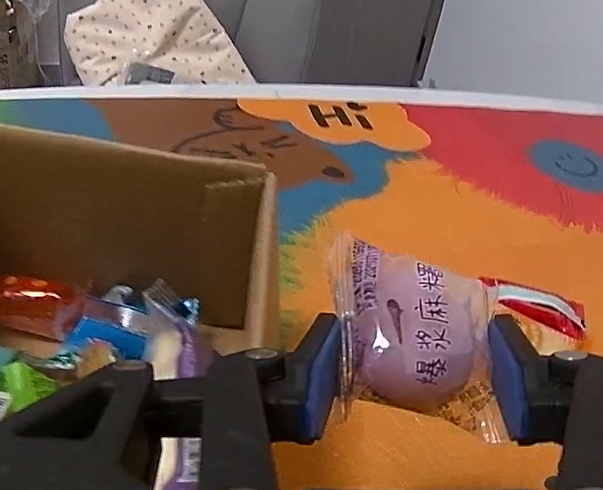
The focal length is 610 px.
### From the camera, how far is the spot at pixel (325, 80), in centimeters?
210.8 cm

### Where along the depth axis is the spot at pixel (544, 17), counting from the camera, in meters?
1.391 m

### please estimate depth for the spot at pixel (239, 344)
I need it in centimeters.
28.9 cm

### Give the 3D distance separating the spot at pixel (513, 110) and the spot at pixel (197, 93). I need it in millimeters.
315 mm

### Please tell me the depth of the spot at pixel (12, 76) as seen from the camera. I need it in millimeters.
1512 mm

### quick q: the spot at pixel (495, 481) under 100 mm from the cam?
no

